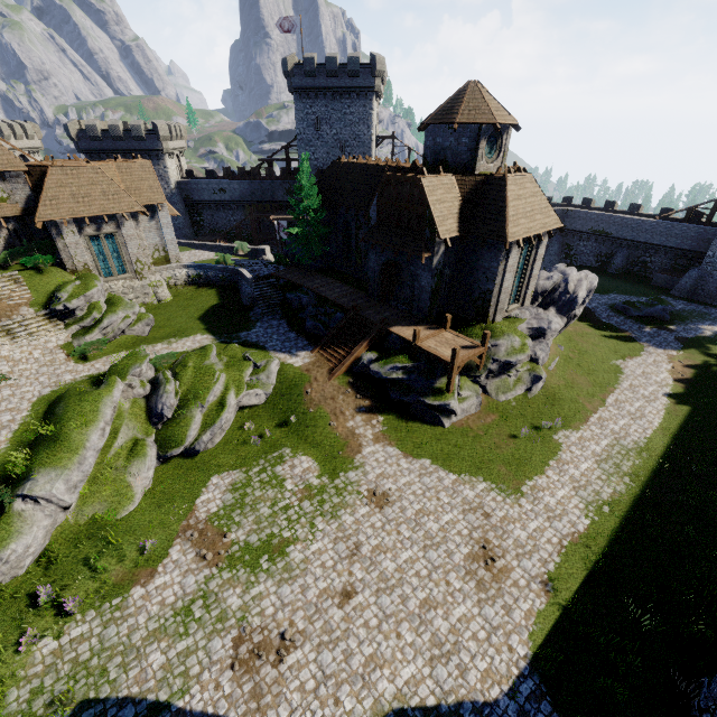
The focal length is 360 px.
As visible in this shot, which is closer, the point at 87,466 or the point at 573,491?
the point at 87,466

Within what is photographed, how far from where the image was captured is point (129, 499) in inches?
668

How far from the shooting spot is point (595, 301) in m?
37.8

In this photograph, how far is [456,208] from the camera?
22.8m

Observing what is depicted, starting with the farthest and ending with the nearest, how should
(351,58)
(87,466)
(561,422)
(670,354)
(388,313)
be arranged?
(351,58) → (670,354) → (388,313) → (561,422) → (87,466)

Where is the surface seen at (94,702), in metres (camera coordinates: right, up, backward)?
(-8.34, -10.89, -11.34)

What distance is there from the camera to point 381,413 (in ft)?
73.7

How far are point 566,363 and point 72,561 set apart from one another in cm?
3077

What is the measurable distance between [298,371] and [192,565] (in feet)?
40.3

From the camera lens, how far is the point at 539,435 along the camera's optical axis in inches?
846

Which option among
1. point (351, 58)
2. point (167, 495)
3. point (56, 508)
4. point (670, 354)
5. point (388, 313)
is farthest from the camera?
point (351, 58)

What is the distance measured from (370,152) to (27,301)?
39.2m

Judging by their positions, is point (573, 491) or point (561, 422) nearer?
point (573, 491)

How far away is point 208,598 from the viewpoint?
13883mm

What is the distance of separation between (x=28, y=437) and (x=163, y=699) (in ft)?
43.5

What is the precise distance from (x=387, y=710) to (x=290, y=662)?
11.2 feet

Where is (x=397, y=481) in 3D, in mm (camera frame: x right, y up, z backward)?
(2005, -6363, -18594)

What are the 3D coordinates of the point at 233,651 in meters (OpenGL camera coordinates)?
(-4.35, -10.20, -12.48)

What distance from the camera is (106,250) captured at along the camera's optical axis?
1139 inches

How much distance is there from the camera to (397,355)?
2294 centimetres

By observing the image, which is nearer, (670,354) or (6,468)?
(6,468)

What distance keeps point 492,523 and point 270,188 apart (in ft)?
165

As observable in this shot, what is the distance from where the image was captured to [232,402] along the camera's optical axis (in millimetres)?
21516
